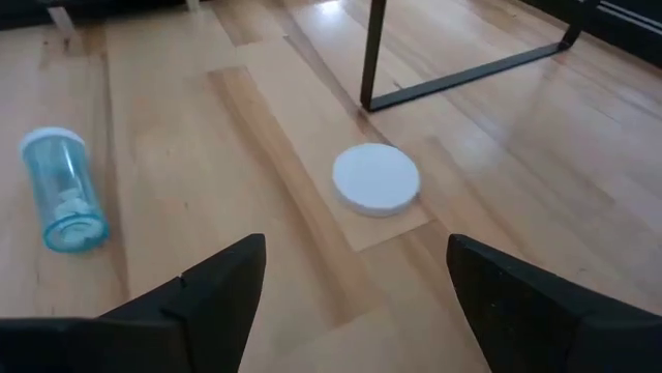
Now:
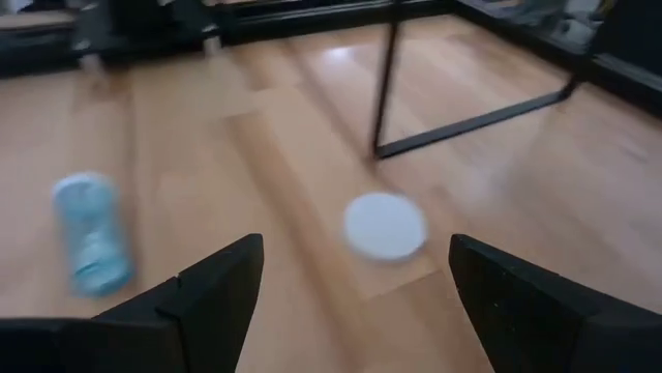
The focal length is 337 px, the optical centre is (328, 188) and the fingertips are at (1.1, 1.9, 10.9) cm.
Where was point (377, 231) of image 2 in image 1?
[368, 182]
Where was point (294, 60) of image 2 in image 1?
[282, 12]
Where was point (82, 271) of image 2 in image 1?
[55, 226]
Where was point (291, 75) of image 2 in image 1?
[279, 27]
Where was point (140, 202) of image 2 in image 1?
[117, 159]
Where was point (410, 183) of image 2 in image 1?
[403, 135]
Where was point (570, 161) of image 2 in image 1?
[569, 111]
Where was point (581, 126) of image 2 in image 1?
[581, 77]
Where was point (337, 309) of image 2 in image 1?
[328, 261]
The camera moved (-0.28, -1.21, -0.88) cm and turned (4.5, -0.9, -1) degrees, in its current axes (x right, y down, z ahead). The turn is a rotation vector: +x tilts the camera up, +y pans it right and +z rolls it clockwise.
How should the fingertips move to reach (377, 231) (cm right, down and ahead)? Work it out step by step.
In image 1: (368, 182)
Lens distortion: small
With the camera's turn undone = (368, 182) rotated by (-4.5, 0.9, 1) degrees = (373, 209)
Disparity in y = 209 - 231 = -22 px
Pixels from centre = 209 - 188 = 21 px
Depth = (focal length * move down - pixels from centre * move ahead) / disparity = (337 * (-1.21) - 21 * (-0.88)) / (-22) = (-407.77 - (-18.48)) / (-22) = -389.29 / (-22) = 17.7 cm
Right of the camera = (x - centre x) * depth / focal length = (377 - 328) * 17.7 / 337 = 2.6 cm
Down from the camera = (y - centre y) * depth / focal length = (231 - 188) * 17.7 / 337 = 2.3 cm
From the fingertips = (right, down, depth) - fingertips = (2.6, 2.3, 17.7) - (1.1, 1.9, 10.9) = (1.5, 0.4, 6.8) cm
Would the fingertips close on that exact spot? no
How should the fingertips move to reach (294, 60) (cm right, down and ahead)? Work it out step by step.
In image 1: (282, 12)
Lens distortion: small
With the camera's turn undone = (282, 12) rotated by (-4.5, 0.9, 1) degrees = (292, 44)
Disparity in y = 44 - 60 = -16 px
Pixels from centre = 44 - 188 = -144 px
Depth = (focal length * move down - pixels from centre * move ahead) / disparity = (337 * (-1.21) - (-144) * (-0.88)) / (-16) = (-407.77 - 126.72) / (-16) = -534.49 / (-16) = 33.4 cm
Right of the camera = (x - centre x) * depth / focal length = (294 - 328) * 33.4 / 337 = -3.4 cm
Down from the camera = (y - centre y) * depth / focal length = (60 - 188) * 33.4 / 337 = -12.7 cm
From the fingertips = (right, down, depth) - fingertips = (-3.4, -12.7, 33.4) - (1.1, 1.9, 10.9) = (-4.5, -14.6, 22.5) cm
Would the fingertips close on that exact spot? no
